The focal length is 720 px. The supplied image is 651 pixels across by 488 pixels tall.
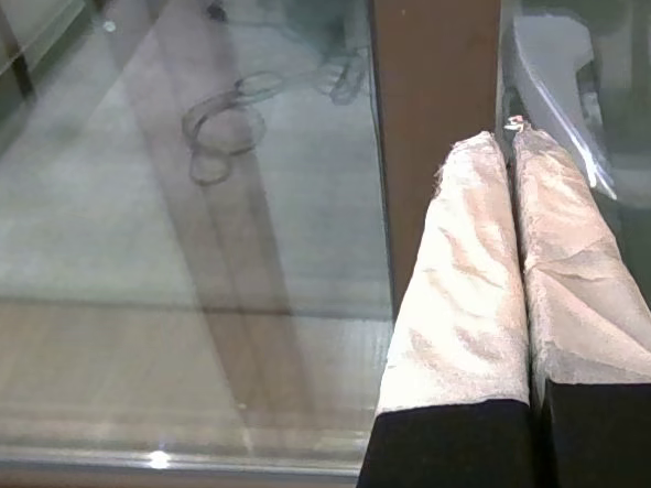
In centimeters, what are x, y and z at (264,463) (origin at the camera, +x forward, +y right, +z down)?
(98.6, -7.4, 28.7)

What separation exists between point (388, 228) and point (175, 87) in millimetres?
206

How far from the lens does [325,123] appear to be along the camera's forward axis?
0.569m

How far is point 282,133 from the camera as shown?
0.585 meters

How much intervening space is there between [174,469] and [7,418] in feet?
0.762

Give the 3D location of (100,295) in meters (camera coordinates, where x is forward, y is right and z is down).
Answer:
(0.789, -0.227, 0.052)

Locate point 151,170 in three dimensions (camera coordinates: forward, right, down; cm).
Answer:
(63.9, -14.5, -6.4)

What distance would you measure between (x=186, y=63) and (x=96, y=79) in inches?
2.99

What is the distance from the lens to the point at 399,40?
1.534 ft

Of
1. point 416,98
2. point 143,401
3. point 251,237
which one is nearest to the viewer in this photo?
point 416,98

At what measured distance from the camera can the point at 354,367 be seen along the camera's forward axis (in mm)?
833

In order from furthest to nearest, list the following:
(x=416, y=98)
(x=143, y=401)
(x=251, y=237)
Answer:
(x=143, y=401) → (x=251, y=237) → (x=416, y=98)

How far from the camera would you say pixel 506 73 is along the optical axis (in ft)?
1.692

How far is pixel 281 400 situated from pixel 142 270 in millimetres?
261

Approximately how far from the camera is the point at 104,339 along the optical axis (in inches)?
33.30

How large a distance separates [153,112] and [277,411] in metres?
0.464

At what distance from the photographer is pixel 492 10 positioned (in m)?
0.439

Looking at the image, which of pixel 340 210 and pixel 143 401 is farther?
pixel 143 401

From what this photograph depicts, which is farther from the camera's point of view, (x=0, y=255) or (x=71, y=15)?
(x=0, y=255)

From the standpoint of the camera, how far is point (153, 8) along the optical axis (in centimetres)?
51.5

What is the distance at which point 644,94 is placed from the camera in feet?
1.717

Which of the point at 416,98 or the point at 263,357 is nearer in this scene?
the point at 416,98

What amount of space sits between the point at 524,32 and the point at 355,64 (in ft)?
0.412
